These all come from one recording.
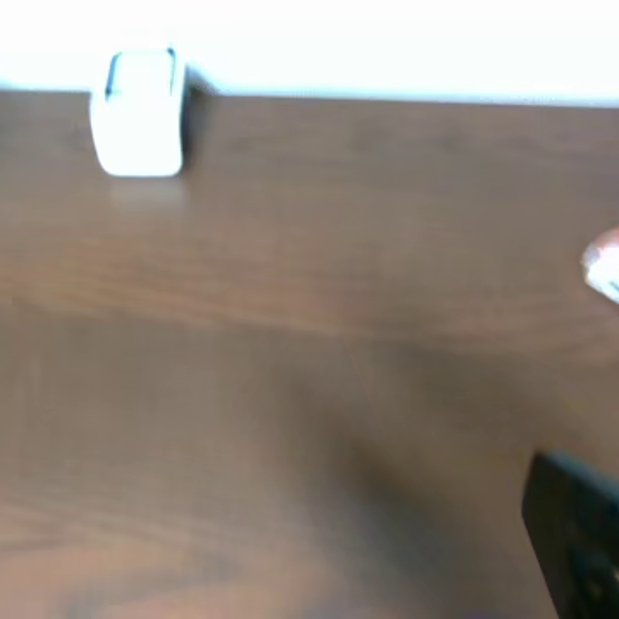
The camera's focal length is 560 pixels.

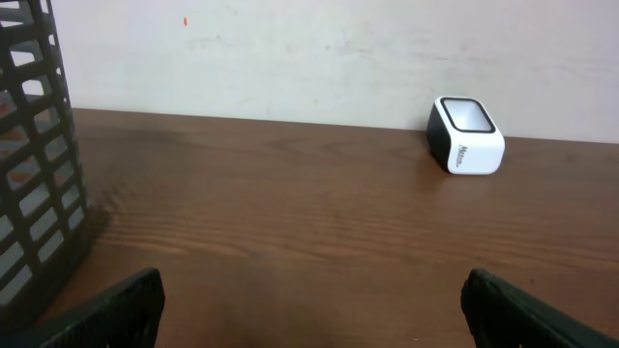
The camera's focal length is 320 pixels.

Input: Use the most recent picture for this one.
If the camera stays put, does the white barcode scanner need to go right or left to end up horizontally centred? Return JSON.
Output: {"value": "left"}
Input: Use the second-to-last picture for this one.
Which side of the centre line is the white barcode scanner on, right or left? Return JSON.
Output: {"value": "left"}
